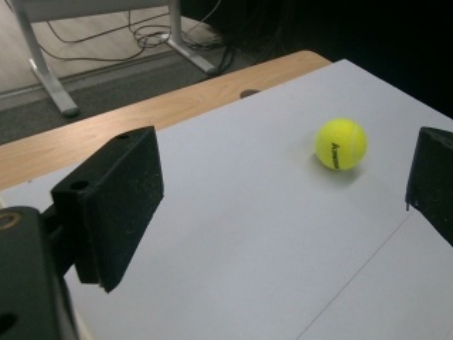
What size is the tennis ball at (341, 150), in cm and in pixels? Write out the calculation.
Real span ≈ 6.2 cm
Endpoints: (341, 119), (341, 169)
Span in the image = 169 − 119 = 50 px
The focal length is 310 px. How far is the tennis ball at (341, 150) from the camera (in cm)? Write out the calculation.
Depth = focal length × real span / span in the image = 310 × 6.2 / 50 = 38.4 cm
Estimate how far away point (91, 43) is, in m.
1.899
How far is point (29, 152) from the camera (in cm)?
37.9
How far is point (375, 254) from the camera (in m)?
0.332
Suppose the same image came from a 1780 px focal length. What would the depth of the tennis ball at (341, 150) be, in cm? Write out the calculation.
Depth = focal length × real span / span in the image = 1780 × 6.2 / 50 = 220.7 cm
